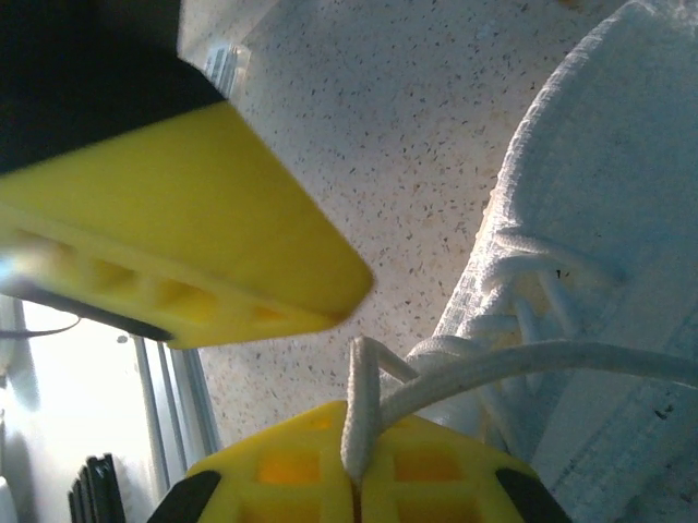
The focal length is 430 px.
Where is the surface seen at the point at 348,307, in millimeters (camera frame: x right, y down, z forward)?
(0, 7, 73)

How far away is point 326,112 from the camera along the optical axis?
269 millimetres

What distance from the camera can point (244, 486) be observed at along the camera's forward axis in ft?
0.200

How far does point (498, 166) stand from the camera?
187 millimetres

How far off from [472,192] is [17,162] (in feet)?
0.552

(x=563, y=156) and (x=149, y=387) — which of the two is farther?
(x=149, y=387)

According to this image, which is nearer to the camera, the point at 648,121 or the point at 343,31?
the point at 648,121

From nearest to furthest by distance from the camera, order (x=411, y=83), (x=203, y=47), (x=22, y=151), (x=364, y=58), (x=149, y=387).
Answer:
(x=22, y=151), (x=411, y=83), (x=364, y=58), (x=149, y=387), (x=203, y=47)

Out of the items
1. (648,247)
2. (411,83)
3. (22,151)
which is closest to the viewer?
(22,151)

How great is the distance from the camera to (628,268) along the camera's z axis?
121 mm

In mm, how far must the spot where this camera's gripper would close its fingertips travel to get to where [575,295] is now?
73

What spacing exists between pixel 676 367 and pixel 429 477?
0.266 ft

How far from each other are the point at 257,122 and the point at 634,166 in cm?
25.8

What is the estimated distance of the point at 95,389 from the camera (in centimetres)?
45.2

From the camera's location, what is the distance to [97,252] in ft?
0.227

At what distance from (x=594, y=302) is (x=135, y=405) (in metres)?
0.391

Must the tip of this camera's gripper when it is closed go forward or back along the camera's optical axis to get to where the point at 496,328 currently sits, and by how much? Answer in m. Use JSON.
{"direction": "forward", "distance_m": 0.029}

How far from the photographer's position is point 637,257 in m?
0.122

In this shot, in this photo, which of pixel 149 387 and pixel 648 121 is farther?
pixel 149 387

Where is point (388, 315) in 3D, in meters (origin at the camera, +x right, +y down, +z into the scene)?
(0.019, 0.025, 0.215)

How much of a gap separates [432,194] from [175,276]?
0.159 meters

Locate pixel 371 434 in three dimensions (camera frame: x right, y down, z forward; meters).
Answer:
(0.003, 0.027, 0.068)

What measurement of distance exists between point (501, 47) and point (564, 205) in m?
0.104

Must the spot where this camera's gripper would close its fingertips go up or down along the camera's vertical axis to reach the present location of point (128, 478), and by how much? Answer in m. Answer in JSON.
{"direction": "down", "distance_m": 0.153}

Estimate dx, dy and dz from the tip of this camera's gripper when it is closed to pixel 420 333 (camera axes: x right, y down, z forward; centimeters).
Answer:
(3.1, -0.3, 10.8)

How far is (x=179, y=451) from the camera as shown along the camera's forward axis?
1.063 feet

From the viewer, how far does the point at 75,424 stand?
474 mm
